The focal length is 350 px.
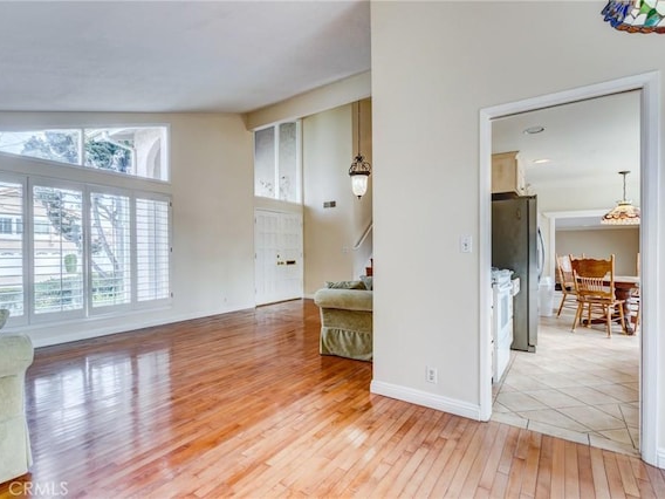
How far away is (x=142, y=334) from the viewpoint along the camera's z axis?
476 centimetres

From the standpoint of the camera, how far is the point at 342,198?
7.70m

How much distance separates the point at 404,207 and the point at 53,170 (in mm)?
4350

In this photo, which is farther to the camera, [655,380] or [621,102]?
[621,102]

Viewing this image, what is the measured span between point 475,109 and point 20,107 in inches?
187

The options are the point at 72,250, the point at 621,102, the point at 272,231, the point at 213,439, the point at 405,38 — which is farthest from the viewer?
the point at 272,231

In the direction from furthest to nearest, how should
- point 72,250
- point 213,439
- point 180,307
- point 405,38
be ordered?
point 180,307, point 72,250, point 405,38, point 213,439

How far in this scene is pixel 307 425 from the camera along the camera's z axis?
2.29 metres

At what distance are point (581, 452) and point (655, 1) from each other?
2201 mm

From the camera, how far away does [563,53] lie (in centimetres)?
208

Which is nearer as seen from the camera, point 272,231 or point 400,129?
point 400,129

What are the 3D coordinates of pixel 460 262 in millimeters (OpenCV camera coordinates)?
(886, 93, 2411)

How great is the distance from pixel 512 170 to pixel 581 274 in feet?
6.28

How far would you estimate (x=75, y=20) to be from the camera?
2.57 m

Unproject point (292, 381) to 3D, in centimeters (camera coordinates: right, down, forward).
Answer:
(-36, 116, 307)

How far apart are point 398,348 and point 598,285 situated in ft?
12.9

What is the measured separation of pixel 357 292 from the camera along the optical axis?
3.66 meters

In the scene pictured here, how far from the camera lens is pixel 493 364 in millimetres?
2911

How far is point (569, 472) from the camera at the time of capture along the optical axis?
1822 millimetres

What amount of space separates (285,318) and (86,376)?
304 cm

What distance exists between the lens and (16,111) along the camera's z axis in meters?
4.00

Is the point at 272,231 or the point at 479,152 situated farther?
the point at 272,231

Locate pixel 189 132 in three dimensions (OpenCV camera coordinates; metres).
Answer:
(-2.36, -1.91, 5.71)
